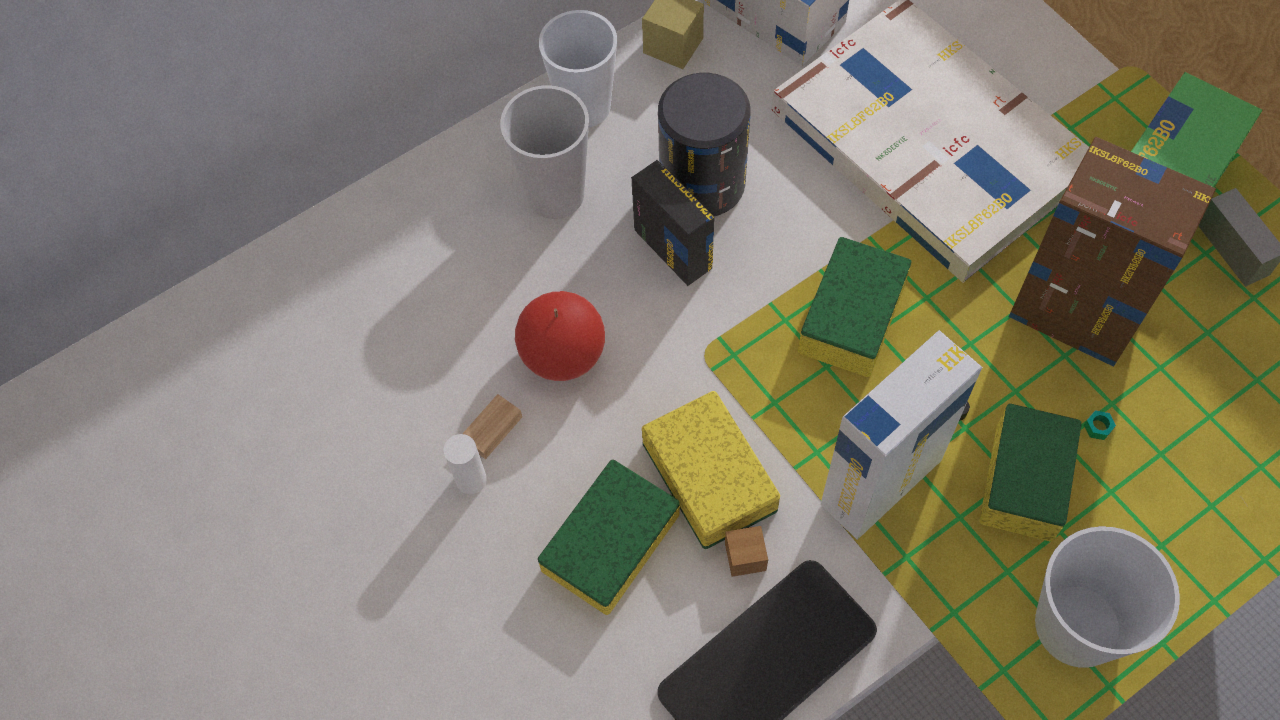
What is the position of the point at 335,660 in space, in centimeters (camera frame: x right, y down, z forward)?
(-22.4, 22.1, 101.7)

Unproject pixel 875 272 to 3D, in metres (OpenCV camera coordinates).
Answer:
(0.188, -0.070, 1.104)

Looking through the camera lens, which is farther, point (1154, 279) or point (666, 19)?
point (666, 19)

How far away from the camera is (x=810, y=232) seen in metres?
1.17

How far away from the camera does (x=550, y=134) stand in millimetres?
1160

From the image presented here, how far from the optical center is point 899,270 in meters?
1.10

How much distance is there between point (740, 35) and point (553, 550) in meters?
0.53

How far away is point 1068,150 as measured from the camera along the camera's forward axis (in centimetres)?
116.5

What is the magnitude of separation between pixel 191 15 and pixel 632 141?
38.0cm

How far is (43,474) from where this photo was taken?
1.09 metres

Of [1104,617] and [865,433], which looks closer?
[865,433]

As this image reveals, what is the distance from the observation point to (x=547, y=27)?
3.809ft

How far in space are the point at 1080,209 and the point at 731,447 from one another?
30.6cm

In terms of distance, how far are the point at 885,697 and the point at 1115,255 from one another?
1.04 meters

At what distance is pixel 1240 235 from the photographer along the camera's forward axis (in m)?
1.11

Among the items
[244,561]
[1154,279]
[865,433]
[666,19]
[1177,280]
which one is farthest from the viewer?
[666,19]

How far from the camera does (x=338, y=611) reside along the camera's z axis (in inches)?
40.68
